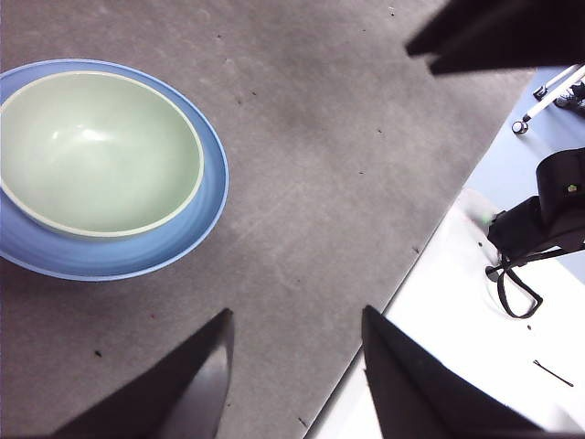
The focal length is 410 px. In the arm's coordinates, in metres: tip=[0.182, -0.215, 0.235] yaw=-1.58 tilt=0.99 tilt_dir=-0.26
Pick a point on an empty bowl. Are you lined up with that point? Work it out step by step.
Empty bowl: at (97, 151)
Where the gripper would land, going straight down: (191, 421)
Offset right in the image ≈ -0.106 m
Offset up in the image ≈ 0.187 m
Image right, in the arm's axes = (cos(yaw), sin(yaw)) = (cos(-1.58), sin(-1.58)) = (-0.009, -1.000)
Image up, in the arm's axes = (-sin(yaw), cos(yaw)) = (1.000, -0.009)
Move = offset right × image right + offset up × image up = -0.106 × (-0.009, -1.000) + 0.187 × (1.000, -0.009) = (0.188, 0.104) m
New position = tip + move = (0.182, -0.215) + (0.188, 0.104) = (0.370, -0.111) m
Distance to move = √(0.188² + 0.104²) = 0.215 m
Lined up (within 0.02 m)? 0.215 ≥ 0.02, so no
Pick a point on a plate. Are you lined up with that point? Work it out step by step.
Plate: at (113, 256)
Where the gripper would land, going straight down: (191, 421)
Offset right in the image ≈ -0.072 m
Offset up in the image ≈ 0.090 m
Image right, in the arm's axes = (cos(yaw), sin(yaw)) = (cos(-1.58), sin(-1.58)) = (-0.009, -1.000)
Image up, in the arm's axes = (-sin(yaw), cos(yaw)) = (1.000, -0.009)
Move = offset right × image right + offset up × image up = -0.072 × (-0.009, -1.000) + 0.090 × (1.000, -0.009) = (0.091, 0.071) m
New position = tip + move = (0.182, -0.215) + (0.091, 0.071) = (0.273, -0.144) m
Distance to move = √(0.091² + 0.071²) = 0.115 m
Lined up (within 0.02 m)? 0.115 ≥ 0.02, so no
